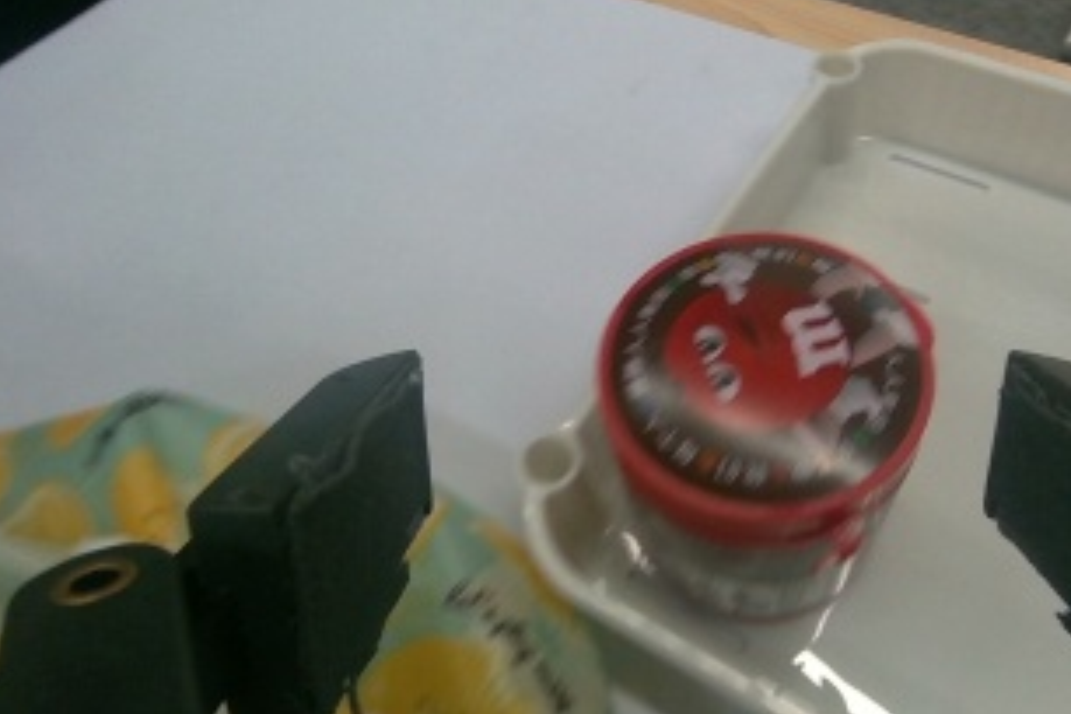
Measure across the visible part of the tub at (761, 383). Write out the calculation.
Actual size ≈ 5.9 cm
Edges: (603, 342), (894, 487)
Size in pixels = √((894 - 603)² + (487 - 342)²) = 325 px
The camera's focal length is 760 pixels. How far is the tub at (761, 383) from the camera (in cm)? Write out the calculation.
Distance from the camera = focal length · actual size / size in pixels = 760 · 5.9 / 325 = 13.8 cm
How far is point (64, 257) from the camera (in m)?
0.29
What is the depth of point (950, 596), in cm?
19.3
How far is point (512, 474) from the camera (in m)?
0.23
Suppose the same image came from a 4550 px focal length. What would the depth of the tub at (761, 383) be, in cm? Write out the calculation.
Distance from the camera = focal length · actual size / size in pixels = 4550 · 5.9 / 325 = 82.6 cm
